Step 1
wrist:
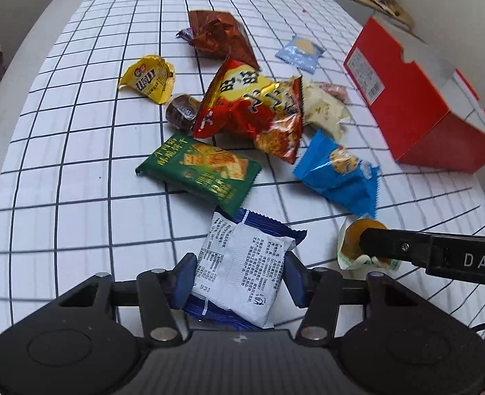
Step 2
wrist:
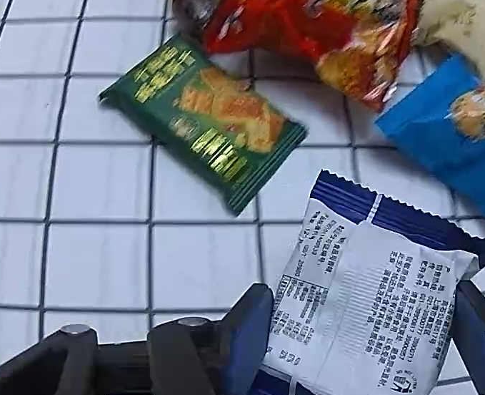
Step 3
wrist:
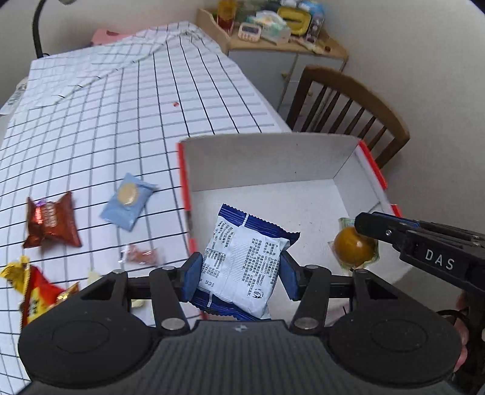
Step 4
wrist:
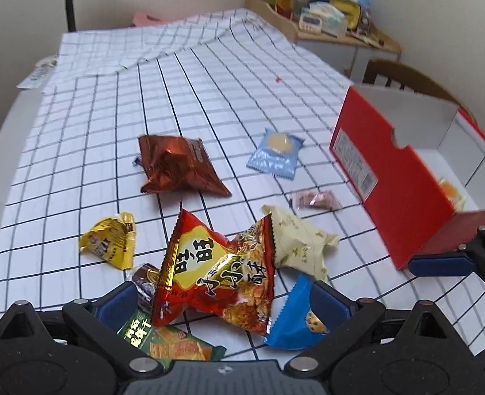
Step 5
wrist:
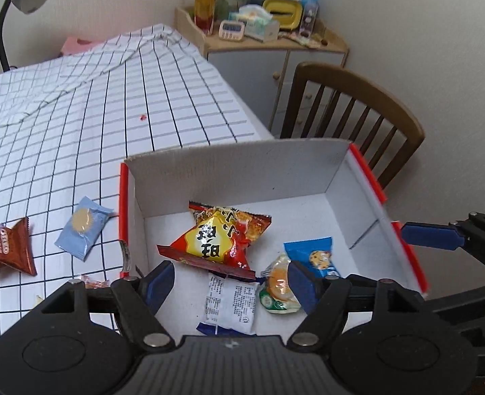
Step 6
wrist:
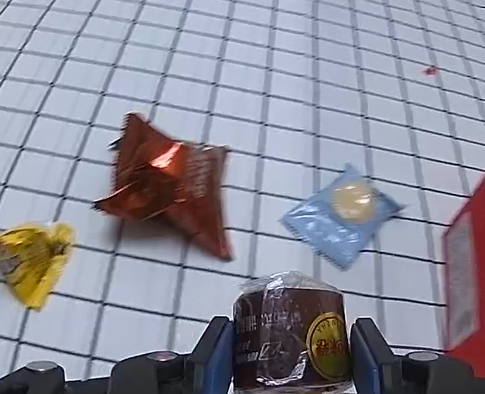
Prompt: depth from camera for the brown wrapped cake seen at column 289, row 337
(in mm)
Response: It's roughly 136 millimetres from the lens.

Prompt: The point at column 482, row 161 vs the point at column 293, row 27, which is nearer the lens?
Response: That's the point at column 482, row 161.

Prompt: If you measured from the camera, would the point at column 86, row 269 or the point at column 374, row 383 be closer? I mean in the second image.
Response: It's the point at column 374, row 383.

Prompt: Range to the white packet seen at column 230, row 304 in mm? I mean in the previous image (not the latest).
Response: Estimated at 255 millimetres.

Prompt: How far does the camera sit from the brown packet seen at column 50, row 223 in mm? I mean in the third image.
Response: Its depth is about 233 millimetres.

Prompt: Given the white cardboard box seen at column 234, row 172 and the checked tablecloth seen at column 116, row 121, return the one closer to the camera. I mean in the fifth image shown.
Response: Closer: the white cardboard box

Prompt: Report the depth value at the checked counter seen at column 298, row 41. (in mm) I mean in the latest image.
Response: Close to 567 millimetres.

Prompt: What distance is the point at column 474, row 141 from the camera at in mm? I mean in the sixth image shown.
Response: Its depth is about 519 millimetres.

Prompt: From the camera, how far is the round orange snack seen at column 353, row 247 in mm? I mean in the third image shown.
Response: Depth: 173 millimetres.

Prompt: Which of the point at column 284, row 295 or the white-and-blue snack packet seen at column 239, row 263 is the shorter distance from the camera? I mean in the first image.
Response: The nearer one is the white-and-blue snack packet seen at column 239, row 263.

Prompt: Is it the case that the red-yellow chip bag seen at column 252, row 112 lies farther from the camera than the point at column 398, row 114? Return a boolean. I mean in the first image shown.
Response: False

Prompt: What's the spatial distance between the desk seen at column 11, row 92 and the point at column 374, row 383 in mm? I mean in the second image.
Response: I'd say 223 millimetres.

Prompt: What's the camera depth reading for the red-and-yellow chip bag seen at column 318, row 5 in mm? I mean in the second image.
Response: I'd say 226 millimetres.

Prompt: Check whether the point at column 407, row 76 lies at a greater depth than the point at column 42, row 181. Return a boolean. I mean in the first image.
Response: True

